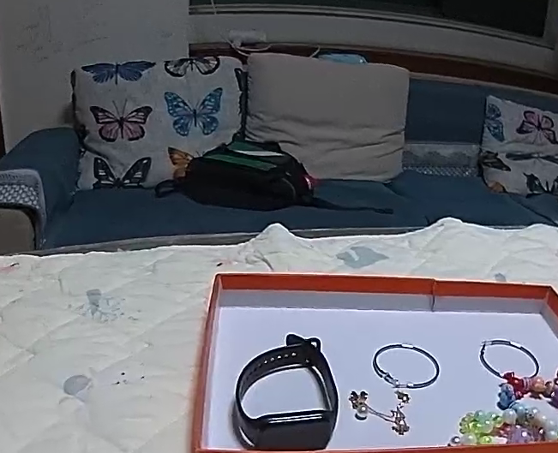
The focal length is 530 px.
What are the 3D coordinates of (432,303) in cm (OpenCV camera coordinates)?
(13.1, 6.4, 43.5)

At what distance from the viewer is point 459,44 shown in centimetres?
267.5

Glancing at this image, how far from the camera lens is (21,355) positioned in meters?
0.37

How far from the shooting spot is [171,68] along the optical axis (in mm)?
1811

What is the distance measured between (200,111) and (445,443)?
1680 mm

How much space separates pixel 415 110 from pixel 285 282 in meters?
1.80

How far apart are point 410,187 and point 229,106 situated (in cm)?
71.1

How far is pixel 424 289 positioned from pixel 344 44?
232.9 centimetres

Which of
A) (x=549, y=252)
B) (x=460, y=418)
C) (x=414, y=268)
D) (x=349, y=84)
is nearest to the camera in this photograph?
(x=460, y=418)

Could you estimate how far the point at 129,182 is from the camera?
1757mm

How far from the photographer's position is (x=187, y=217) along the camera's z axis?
1537 mm

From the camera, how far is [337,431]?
304 millimetres

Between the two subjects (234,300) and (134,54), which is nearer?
(234,300)

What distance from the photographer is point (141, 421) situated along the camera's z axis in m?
0.31

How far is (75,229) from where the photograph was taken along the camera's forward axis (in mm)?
1455

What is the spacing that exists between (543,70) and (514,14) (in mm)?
389

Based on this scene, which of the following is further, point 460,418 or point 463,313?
point 463,313

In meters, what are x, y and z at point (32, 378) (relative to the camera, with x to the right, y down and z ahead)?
(-0.183, 0.102, 0.346)

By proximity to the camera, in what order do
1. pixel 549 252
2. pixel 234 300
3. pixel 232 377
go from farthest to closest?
pixel 549 252
pixel 234 300
pixel 232 377

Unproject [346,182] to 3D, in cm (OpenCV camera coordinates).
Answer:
(23.7, -15.9, 187.3)

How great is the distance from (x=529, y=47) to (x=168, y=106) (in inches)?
84.91

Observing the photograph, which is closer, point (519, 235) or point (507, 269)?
point (507, 269)

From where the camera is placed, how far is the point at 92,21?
1.90 m
